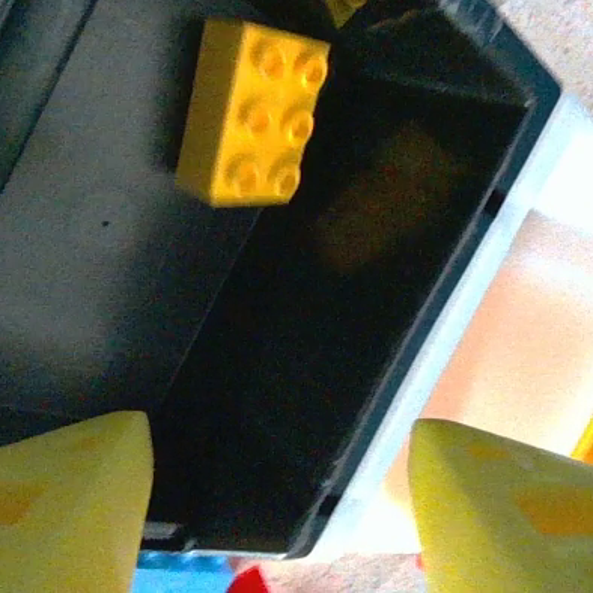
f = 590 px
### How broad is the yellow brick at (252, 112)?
My estimate is 3.6cm.

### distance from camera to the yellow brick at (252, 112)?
About 15.9cm from the camera.

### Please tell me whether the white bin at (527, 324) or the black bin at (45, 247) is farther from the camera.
The white bin.

